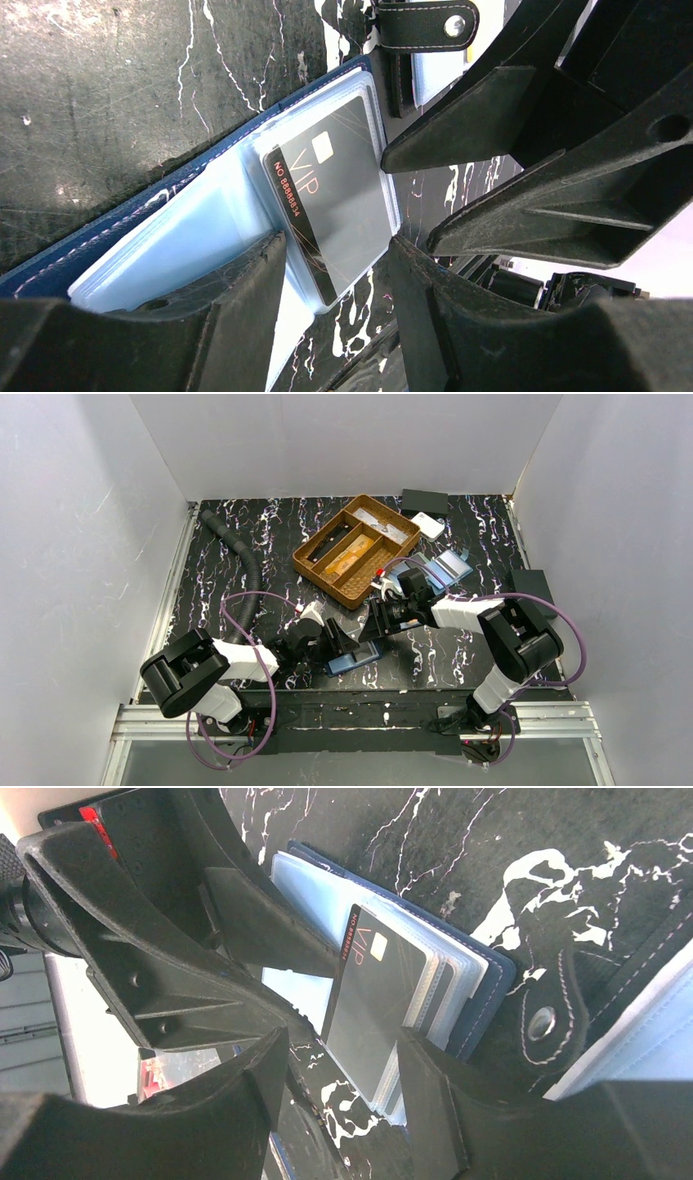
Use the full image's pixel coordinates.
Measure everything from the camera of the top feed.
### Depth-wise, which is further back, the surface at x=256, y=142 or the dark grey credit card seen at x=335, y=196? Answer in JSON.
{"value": "dark grey credit card seen at x=335, y=196"}

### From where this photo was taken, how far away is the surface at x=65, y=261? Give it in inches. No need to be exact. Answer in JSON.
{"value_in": 4}

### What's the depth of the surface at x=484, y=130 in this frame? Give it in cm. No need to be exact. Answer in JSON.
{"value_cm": 17}

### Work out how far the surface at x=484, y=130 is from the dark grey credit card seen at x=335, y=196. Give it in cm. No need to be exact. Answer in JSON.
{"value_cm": 8}

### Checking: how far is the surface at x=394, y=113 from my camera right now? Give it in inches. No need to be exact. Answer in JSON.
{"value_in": 8}

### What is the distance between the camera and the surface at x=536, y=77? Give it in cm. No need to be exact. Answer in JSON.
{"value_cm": 16}

